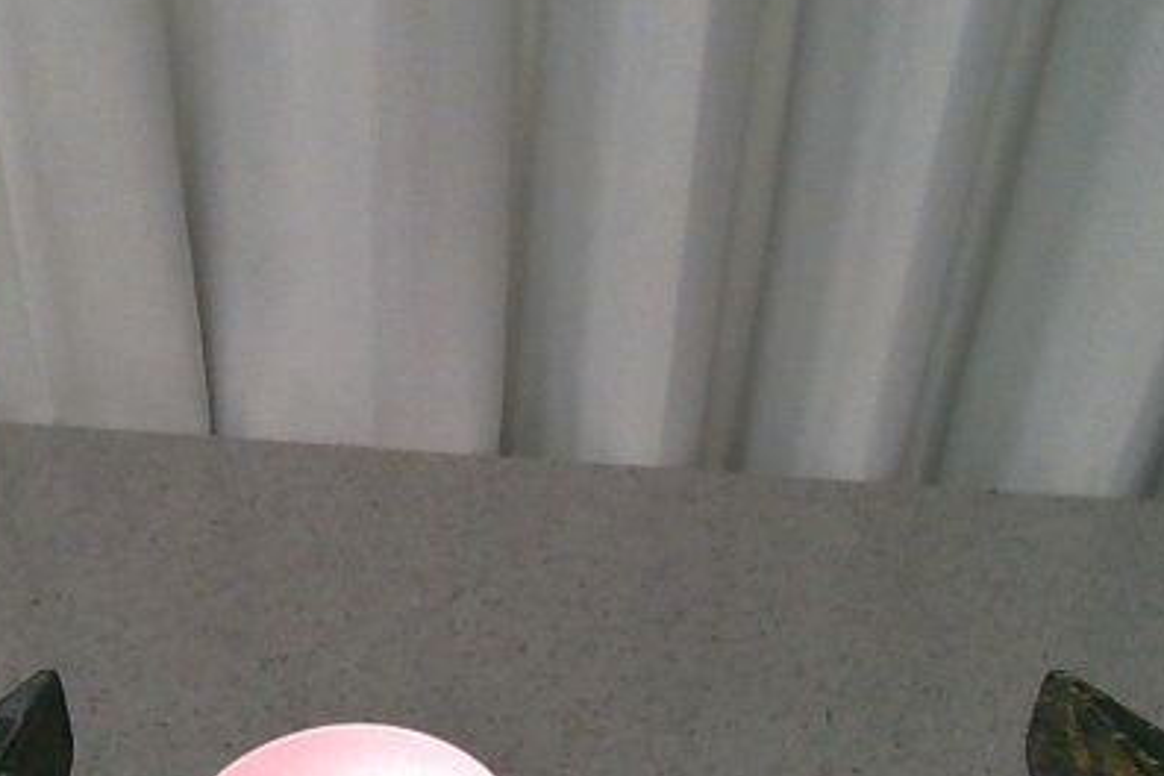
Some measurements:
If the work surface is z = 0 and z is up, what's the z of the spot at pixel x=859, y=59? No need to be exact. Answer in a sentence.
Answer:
The spot at pixel x=859, y=59 is 229mm above the work surface.
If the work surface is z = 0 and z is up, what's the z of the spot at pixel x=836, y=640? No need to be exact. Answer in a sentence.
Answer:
Measured up from the work surface, the spot at pixel x=836, y=640 is at 0mm.
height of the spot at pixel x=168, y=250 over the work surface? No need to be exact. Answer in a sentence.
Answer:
Relative to the work surface, the height of the spot at pixel x=168, y=250 is 121mm.
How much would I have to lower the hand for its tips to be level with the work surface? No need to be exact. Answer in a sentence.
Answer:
The fingertips are 301mm off the work surface.
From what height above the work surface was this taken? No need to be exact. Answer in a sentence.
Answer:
The camera is 373mm above the work surface.
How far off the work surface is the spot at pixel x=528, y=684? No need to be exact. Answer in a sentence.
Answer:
Relative to the work surface, the height of the spot at pixel x=528, y=684 is 0mm.
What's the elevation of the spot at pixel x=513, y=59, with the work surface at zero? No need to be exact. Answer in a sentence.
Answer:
Measured up from the work surface, the spot at pixel x=513, y=59 is at 225mm.
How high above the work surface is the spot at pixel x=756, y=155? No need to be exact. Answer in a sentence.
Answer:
The spot at pixel x=756, y=155 is 174mm above the work surface.
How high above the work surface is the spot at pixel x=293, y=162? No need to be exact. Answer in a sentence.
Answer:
Measured up from the work surface, the spot at pixel x=293, y=162 is at 173mm.
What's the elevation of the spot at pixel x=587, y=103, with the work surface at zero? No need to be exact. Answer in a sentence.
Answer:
The spot at pixel x=587, y=103 is 203mm above the work surface.
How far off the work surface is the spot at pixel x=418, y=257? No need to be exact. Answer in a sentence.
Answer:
Measured up from the work surface, the spot at pixel x=418, y=257 is at 123mm.
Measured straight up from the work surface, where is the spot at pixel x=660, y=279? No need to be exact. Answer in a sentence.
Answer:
Measured up from the work surface, the spot at pixel x=660, y=279 is at 113mm.
